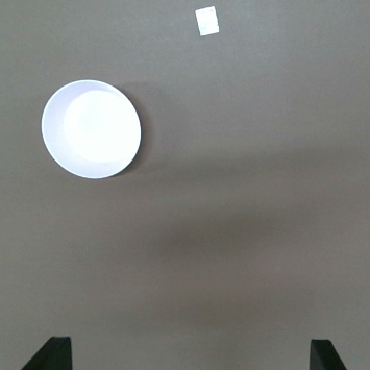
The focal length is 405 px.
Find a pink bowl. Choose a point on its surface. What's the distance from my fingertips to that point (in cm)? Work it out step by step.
Where the fingertips would meet: pixel (192, 347), depth ≈ 16.4 cm
Pink bowl: pixel (91, 129), depth ≈ 52.8 cm
Forward = object depth - fingertip depth = 52.8 - 16.4 = 36.4 cm
Right of the fingertips ≈ -15.6 cm
Down from the fingertips ≈ -14.7 cm
Total distance = √(forward² + right² + down²) = √(36.4² + (-15.6)² + (-14.7)²) = 42.2 cm
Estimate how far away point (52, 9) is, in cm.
48.7
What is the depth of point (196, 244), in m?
0.579
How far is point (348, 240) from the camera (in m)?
0.579
